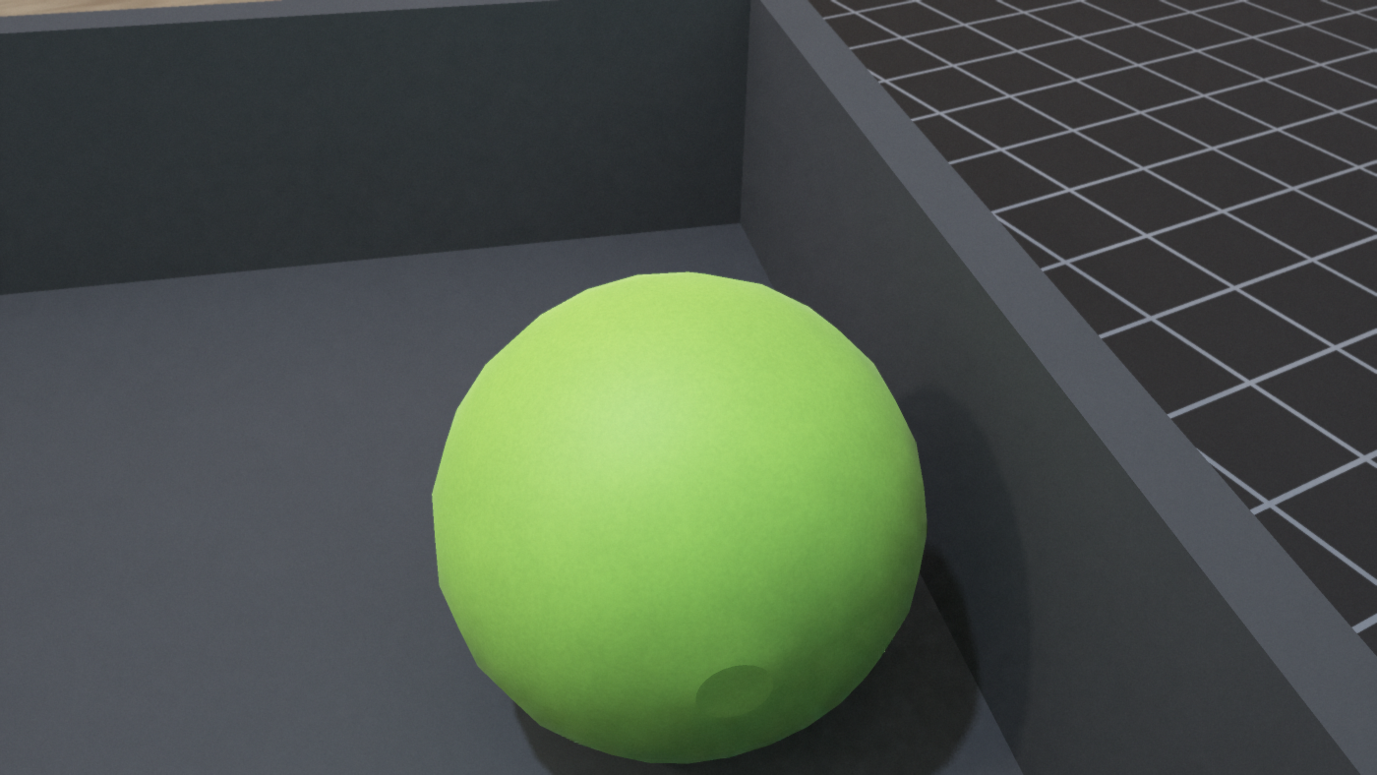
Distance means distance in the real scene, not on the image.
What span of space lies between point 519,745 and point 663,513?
0.074 m

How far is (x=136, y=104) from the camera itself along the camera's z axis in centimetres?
29.9

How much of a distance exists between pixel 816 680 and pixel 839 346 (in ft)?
0.166

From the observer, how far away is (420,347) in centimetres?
30.5

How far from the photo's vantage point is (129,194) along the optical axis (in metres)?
0.313

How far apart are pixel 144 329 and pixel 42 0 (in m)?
0.425

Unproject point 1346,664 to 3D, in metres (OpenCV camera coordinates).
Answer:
(0.076, 0.032, 0.135)

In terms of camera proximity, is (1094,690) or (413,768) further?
(413,768)

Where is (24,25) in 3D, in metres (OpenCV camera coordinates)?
(-0.163, -0.089, 0.287)

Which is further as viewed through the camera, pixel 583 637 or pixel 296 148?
pixel 296 148

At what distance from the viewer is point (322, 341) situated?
0.307m

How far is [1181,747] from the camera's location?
0.511 feet

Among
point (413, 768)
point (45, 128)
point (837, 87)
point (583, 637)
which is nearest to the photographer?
point (583, 637)

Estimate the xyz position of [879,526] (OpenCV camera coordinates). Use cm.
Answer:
(2.8, 2.0, 17.1)

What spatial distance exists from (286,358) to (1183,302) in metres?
0.247

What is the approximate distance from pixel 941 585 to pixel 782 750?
1.91 inches

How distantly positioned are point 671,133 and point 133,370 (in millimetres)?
157

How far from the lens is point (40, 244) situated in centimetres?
31.6

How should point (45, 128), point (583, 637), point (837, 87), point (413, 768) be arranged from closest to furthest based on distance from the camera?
point (583, 637)
point (413, 768)
point (837, 87)
point (45, 128)

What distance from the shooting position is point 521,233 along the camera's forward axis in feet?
1.134

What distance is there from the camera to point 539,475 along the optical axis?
0.164m

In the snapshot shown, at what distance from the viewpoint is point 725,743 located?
0.179m

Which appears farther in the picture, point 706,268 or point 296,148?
point 706,268
